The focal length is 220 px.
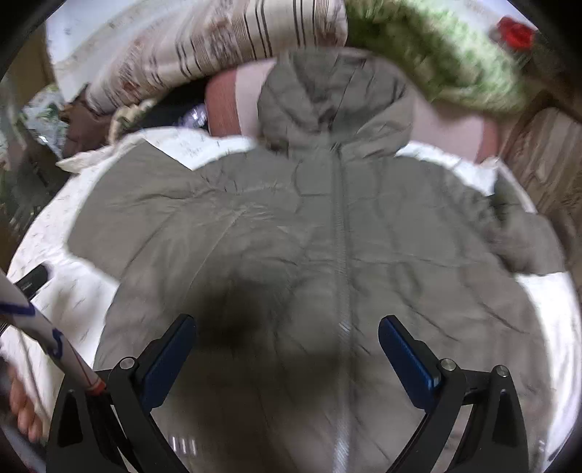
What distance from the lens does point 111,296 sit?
23.4cm

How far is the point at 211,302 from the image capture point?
0.20 meters

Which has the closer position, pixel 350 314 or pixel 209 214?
pixel 350 314

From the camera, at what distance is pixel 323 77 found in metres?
0.33

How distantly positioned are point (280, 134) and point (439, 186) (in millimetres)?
276

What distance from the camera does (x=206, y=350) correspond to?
0.17m

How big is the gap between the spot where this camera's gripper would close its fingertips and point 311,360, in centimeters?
6.6

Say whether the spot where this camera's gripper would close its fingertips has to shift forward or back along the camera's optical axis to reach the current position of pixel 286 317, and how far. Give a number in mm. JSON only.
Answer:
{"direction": "forward", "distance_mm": 62}

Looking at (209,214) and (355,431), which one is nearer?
(355,431)

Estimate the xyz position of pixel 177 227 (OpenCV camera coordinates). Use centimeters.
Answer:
(-13.8, -2.9, 25.5)

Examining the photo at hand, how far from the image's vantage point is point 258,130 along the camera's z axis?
18.20 inches

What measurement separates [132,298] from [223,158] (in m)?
0.27

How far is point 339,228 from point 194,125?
511mm

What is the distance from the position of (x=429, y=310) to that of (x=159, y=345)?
218 mm

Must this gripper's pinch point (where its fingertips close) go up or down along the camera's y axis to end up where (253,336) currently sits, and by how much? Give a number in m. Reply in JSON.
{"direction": "down", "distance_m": 0.036}

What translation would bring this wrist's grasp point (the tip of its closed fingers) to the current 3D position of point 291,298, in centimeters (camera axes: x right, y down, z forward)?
(0.2, 0.7, 7.3)

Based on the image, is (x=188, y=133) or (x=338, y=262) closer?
(x=338, y=262)

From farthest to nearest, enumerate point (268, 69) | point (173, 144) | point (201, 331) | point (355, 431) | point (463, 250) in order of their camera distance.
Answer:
point (173, 144) → point (268, 69) → point (463, 250) → point (201, 331) → point (355, 431)

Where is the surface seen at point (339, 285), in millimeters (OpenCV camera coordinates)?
(50, 32, 209)

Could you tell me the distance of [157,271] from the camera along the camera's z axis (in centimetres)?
22.0

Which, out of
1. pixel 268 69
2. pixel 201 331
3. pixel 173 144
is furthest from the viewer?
pixel 173 144

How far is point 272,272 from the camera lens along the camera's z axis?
0.22m

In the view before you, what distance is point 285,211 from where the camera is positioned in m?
0.27

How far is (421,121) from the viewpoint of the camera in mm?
386

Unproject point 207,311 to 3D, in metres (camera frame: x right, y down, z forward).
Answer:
(-0.074, 0.056, 0.193)

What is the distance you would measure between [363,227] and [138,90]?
0.66 m

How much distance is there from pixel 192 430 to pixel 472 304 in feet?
0.96
